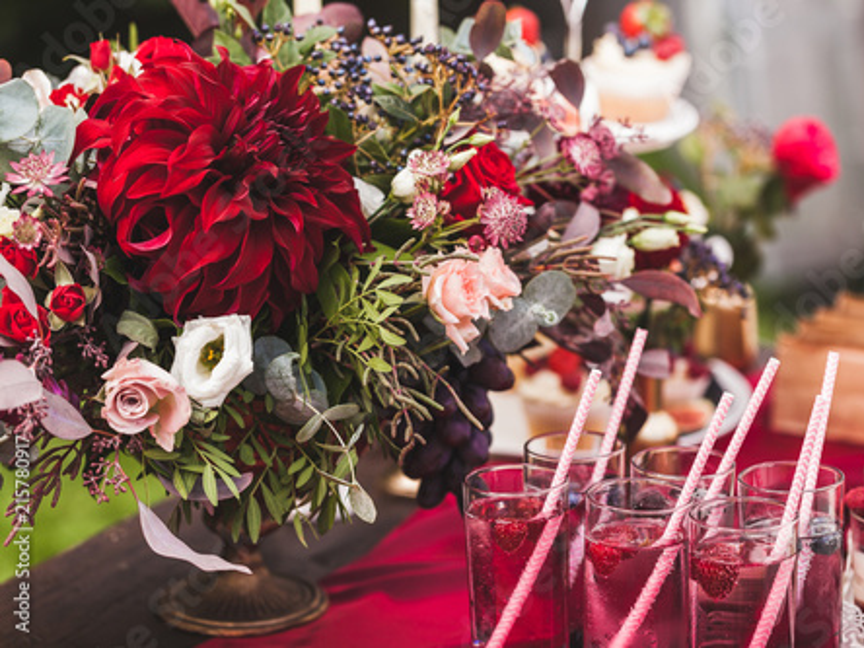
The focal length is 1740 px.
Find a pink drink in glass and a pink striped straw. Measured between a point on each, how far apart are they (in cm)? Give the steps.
Pink drink in glass: pixel (510, 555), depth ≈ 99.6 cm
Pink striped straw: pixel (551, 524), depth ≈ 99.2 cm
Offset across the image ≈ 3.0 cm
Depth offset = 99.6 - 99.2 = 0.4 cm
Straight-line distance = √(offset across the image² + depth offset²) = √(3.0² + 0.4²) = 3.0 cm
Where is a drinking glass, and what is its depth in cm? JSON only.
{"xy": [576, 489], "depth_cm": 107.4}
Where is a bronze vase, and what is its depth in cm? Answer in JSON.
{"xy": [240, 594], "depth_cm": 115.6}
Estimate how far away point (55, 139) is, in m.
0.998
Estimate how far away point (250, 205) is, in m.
0.953
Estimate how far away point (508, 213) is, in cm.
104.8
